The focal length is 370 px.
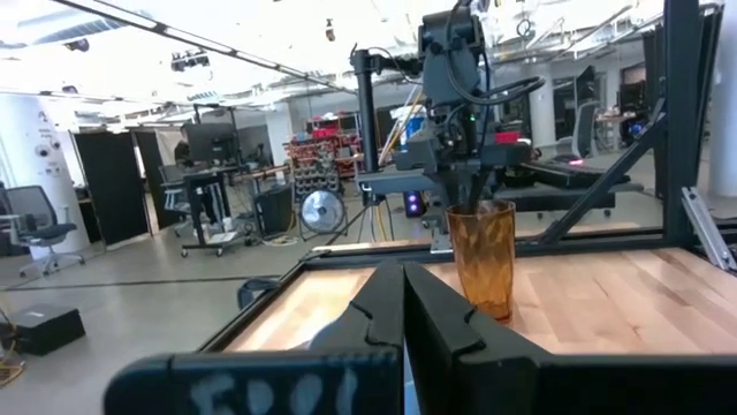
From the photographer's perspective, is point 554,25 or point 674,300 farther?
point 554,25

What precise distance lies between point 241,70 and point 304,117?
96.1 centimetres

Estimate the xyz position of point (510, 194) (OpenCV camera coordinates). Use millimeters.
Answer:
(380, -46, 1020)

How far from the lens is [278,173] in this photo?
4637mm

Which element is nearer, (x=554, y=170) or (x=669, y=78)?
(x=669, y=78)

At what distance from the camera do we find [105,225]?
13.568 ft

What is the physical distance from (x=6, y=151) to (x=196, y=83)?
2.021m

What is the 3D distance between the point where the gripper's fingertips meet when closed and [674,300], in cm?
57.2

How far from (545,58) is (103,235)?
562.9 cm

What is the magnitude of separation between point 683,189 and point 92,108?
5.458m

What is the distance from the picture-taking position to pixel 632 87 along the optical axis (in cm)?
430.7

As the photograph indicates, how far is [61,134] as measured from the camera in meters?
4.027

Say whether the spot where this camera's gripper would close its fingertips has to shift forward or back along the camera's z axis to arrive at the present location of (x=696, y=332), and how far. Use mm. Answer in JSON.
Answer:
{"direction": "forward", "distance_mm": 323}

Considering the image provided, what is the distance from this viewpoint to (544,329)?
0.491m

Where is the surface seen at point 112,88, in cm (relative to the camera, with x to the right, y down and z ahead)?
(-307.5, -145.3, 436.9)

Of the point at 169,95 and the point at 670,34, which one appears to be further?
the point at 169,95

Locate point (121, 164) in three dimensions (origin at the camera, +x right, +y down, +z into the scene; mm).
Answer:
(-2897, -540, 4275)

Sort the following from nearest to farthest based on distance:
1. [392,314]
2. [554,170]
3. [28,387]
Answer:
[392,314] < [554,170] < [28,387]

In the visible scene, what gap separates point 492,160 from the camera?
0.489m

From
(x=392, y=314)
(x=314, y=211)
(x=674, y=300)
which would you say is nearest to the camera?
(x=392, y=314)

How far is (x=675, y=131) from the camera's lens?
63.0 centimetres

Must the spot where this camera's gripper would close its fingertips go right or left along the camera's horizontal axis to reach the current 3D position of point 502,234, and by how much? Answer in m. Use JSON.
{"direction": "right", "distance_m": 0.167}

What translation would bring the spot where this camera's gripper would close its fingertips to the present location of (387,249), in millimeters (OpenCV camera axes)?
(26, 70, 758)

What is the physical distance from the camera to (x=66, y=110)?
4.122 metres

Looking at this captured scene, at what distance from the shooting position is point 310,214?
12.554 ft

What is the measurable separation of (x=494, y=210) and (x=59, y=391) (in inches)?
90.87

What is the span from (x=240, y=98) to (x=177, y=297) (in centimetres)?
308.9
